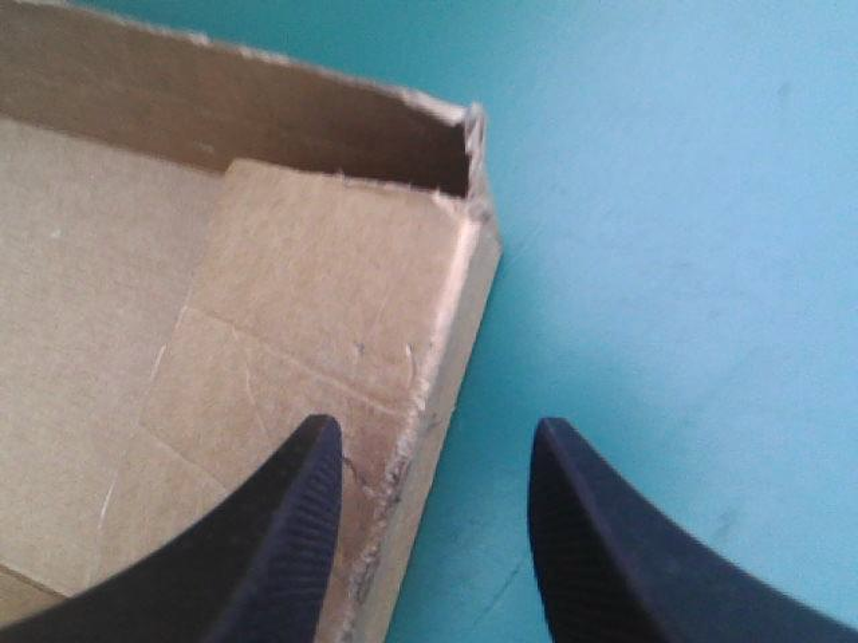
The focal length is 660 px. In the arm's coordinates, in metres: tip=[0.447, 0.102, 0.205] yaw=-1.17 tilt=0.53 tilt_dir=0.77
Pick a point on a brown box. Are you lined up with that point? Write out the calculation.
Brown box: pixel (248, 237)
Going straight down, the gripper lands at: (499, 422)
Gap right in the picture ≈ -0.065 m
Gap up in the picture ≈ 0.055 m
Picture right, in the arm's axes = (cos(yaw), sin(yaw)) = (cos(-1.17), sin(-1.17)) = (0.390, -0.921)
Picture up, in the arm's axes = (-sin(yaw), cos(yaw)) = (0.921, 0.390)
Move = gap right × picture right + gap up × picture up = -0.065 × (0.390, -0.921) + 0.055 × (0.921, 0.390) = (0.025, 0.081) m
New position = tip + move = (0.447, 0.102) + (0.025, 0.081) = (0.472, 0.183) m
Length of the move = √(0.025² + 0.081²) = 0.085 m
Lined up (within 0.02 m)? 0.085 ≥ 0.02, so no
